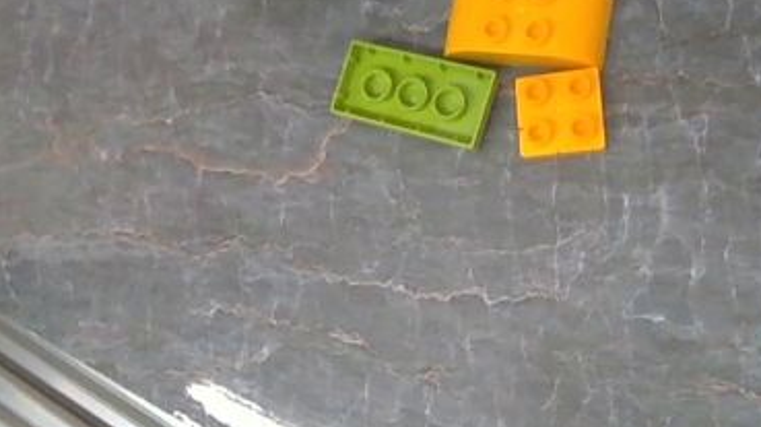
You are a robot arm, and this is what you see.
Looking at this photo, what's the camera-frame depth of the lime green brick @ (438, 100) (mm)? I'd estimate 328 millimeters.
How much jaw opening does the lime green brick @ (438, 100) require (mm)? Close to 31 millimeters.
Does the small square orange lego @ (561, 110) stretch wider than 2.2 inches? no
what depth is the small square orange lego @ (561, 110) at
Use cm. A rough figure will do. That's 31 centimeters.
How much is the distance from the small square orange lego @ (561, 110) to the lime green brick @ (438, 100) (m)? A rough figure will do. I'd say 0.05 meters.
